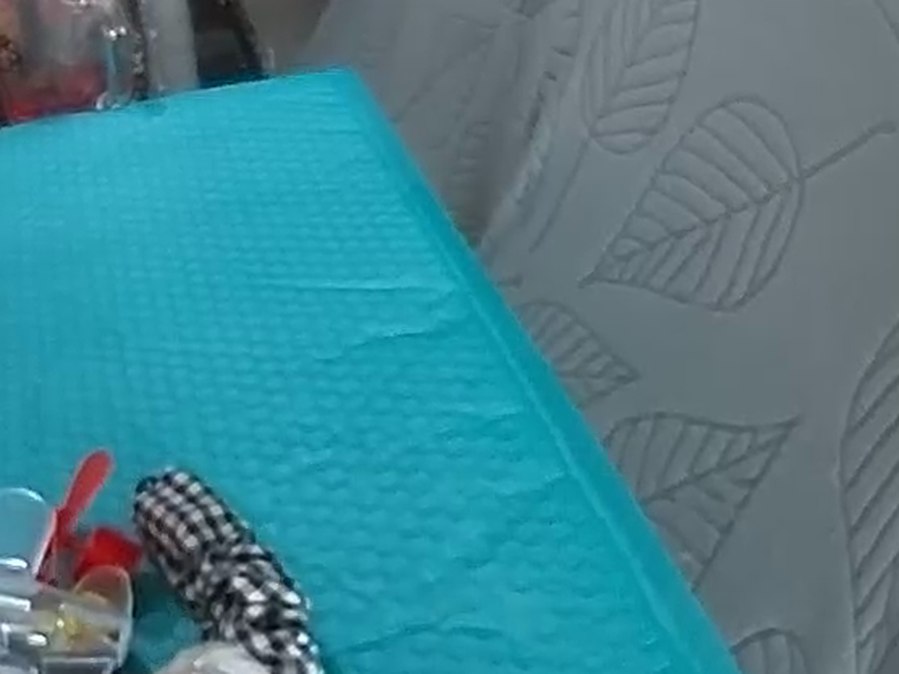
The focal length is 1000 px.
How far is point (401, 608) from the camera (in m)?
0.265
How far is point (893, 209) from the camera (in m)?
0.337
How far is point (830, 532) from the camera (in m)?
0.358
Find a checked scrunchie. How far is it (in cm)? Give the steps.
Pixel: (227, 579)
Opposite edges: (203, 625), (277, 557)
Size in the image = √((277 − 203)² + (625 − 557)²) = 100 px
Real size ≈ 2.5 cm
Depth = focal length × real size / size in the image = 1000 × 2.5 / 100 = 25.0 cm
